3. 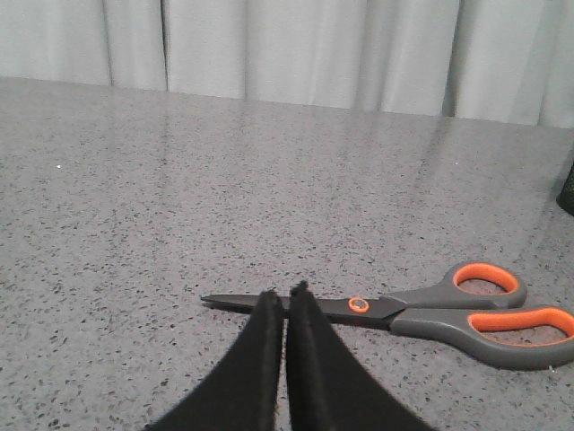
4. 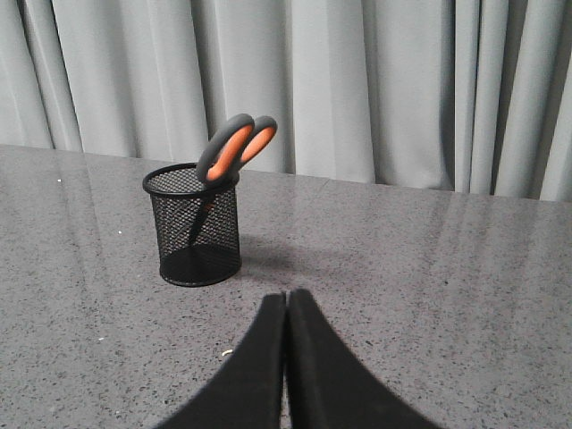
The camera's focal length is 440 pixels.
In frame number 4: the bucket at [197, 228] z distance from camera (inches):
15.5
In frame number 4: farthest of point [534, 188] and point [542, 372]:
point [534, 188]
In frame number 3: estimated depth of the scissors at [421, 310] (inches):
9.1
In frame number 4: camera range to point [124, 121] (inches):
31.5
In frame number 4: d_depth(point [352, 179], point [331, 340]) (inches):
23.8
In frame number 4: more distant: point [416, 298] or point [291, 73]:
point [291, 73]
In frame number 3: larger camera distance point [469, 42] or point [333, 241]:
point [469, 42]
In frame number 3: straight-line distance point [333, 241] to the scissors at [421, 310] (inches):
3.3
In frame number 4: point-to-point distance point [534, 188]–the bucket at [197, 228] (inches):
19.0
